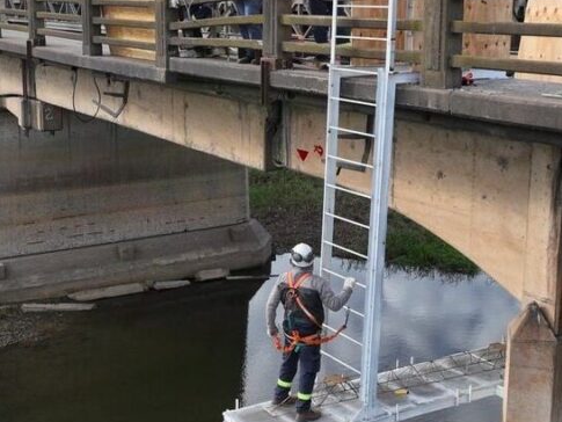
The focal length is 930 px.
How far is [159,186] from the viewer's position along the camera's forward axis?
2003 centimetres

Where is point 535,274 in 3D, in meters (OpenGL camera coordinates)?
(1.89, -0.47, -6.89)

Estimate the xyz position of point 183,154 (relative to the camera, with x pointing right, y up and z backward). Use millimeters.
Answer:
(-2101, 1217, -20109)

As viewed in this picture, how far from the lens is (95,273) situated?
19212 millimetres

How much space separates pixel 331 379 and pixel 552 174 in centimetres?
262

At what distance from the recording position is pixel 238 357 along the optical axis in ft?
53.4

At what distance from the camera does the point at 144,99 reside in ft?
45.3

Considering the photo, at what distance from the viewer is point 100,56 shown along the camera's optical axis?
13.3 m

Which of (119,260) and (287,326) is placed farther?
(119,260)

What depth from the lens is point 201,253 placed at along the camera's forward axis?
2034cm

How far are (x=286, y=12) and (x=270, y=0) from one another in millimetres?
203

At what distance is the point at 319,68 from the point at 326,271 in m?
2.56

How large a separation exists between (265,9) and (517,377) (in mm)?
4356

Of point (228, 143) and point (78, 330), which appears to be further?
point (78, 330)

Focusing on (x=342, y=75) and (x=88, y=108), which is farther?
(x=88, y=108)

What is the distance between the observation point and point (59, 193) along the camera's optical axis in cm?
1931

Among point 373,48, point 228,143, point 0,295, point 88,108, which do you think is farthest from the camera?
point 0,295

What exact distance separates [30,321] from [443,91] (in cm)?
1250

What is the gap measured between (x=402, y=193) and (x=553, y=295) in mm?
1901

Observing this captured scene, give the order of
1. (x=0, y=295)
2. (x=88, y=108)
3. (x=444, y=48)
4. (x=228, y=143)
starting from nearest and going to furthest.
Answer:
(x=444, y=48), (x=228, y=143), (x=88, y=108), (x=0, y=295)

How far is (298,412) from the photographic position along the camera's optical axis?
7321 millimetres

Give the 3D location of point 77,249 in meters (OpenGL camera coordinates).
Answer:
(-4.20, -0.79, -19.34)

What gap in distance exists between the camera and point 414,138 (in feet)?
26.3
